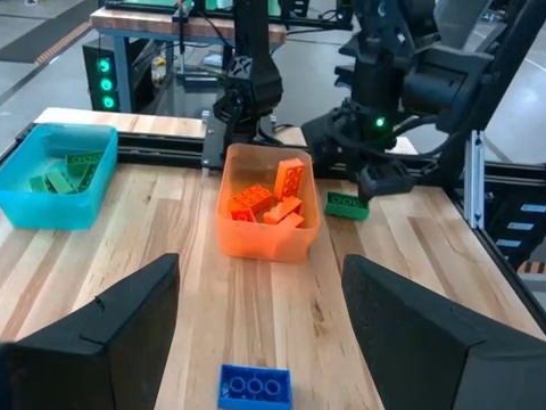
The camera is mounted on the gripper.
Is the blue brick at (256, 387) inside 0.11 metres of the manipulator's finger tips?
No.
How far forward along the tool axis does the orange block at (291, 166) sit relative to the gripper's fingertips?
Approx. 0.429 metres.
how far ahead of the gripper tips is the square orange plastic bin at (258, 240) along its axis
I'd say 0.316 metres.
Could you work out how far sideways the hand has to go to line up with the orange block at (291, 166)?
About 0.071 metres right.
